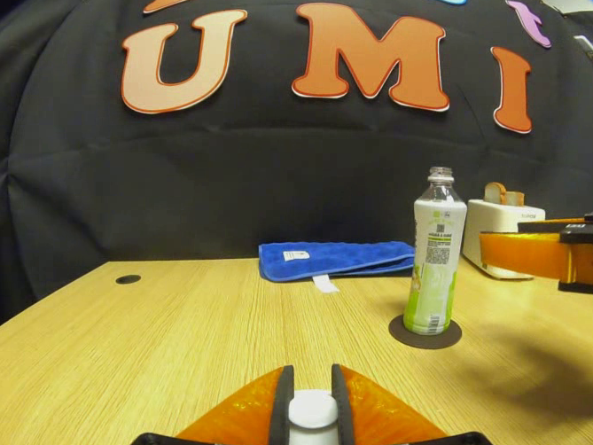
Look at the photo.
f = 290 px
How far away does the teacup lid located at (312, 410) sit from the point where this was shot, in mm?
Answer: 91 millimetres.
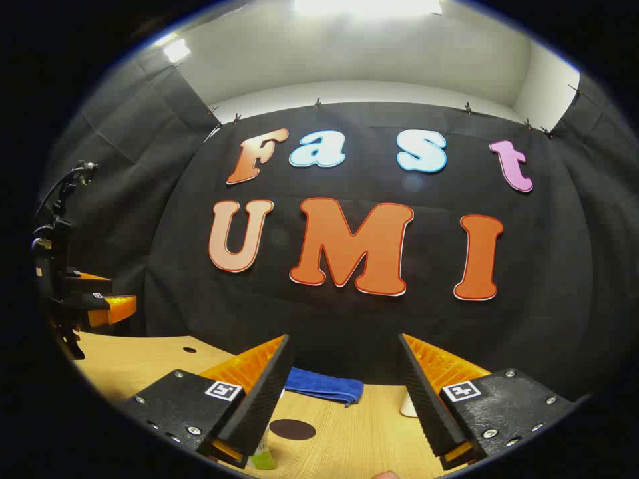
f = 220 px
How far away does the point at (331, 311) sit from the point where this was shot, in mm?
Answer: 597 millimetres.
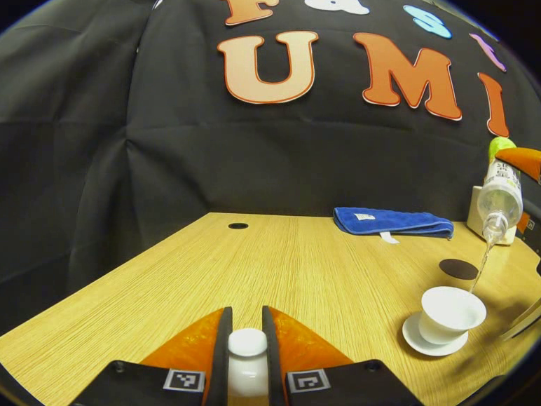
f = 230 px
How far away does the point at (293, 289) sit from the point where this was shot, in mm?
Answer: 306 millimetres.
